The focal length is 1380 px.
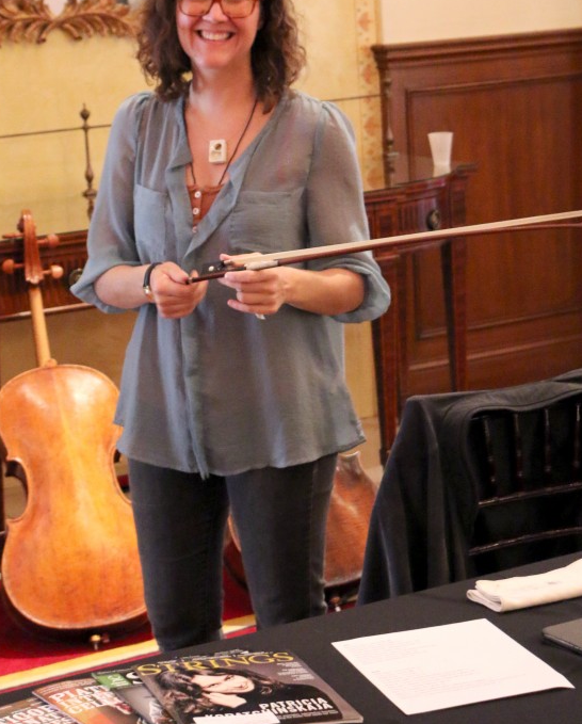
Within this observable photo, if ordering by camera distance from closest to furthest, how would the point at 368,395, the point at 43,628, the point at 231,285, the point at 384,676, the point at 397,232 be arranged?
the point at 384,676 → the point at 231,285 → the point at 43,628 → the point at 397,232 → the point at 368,395

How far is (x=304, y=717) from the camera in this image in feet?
4.53

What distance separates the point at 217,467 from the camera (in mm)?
2010

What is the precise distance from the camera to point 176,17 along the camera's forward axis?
2018 millimetres

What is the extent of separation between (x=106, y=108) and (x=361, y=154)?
36.0 inches

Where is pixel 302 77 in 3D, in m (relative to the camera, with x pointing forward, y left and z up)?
(4.46, -0.04, 0.93)

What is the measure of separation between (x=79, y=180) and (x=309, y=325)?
2251mm

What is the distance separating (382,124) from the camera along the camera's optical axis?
15.3 ft

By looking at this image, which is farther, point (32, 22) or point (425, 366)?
point (425, 366)

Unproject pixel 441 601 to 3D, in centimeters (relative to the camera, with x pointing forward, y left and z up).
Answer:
(168, -18, -29)

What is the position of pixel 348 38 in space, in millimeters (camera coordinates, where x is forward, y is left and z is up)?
(4551, -191, 1074)

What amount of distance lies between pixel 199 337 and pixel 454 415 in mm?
388

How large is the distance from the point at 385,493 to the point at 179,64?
28.0 inches

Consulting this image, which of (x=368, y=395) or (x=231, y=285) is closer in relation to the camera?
(x=231, y=285)

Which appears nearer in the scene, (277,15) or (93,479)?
(277,15)

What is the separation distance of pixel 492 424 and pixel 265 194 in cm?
48

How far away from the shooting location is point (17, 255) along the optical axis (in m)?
3.48

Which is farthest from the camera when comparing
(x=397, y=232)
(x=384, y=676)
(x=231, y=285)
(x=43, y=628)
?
(x=397, y=232)

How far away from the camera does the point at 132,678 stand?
4.78 ft

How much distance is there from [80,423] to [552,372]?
2439 millimetres

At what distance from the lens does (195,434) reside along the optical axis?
1988 mm

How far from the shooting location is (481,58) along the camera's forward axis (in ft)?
15.9

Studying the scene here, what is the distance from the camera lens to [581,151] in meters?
5.17
